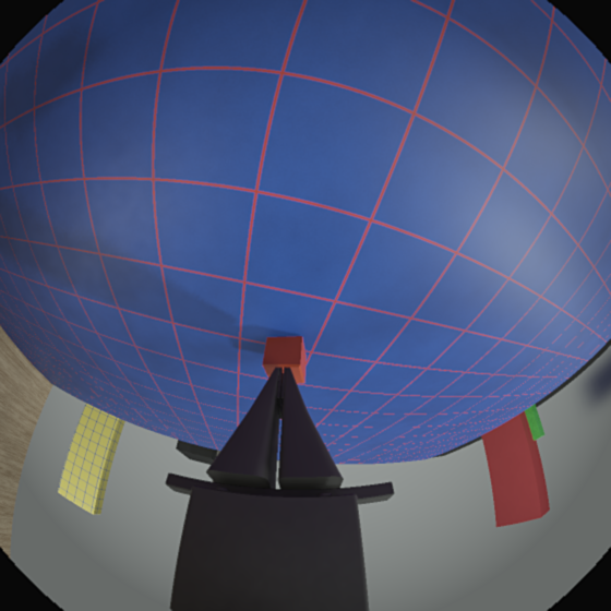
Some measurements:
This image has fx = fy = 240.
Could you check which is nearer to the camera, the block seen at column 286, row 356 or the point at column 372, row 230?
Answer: The point at column 372, row 230.
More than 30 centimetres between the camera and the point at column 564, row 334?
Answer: No.
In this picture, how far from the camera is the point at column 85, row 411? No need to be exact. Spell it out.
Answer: Eighty-four centimetres.
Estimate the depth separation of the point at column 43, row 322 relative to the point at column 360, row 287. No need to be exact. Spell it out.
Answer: Five centimetres.
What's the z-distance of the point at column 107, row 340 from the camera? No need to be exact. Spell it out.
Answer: Seventeen centimetres.
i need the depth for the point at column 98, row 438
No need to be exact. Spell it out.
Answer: Seventy-nine centimetres.
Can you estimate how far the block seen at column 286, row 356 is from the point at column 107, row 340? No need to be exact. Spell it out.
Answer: Seventeen centimetres.
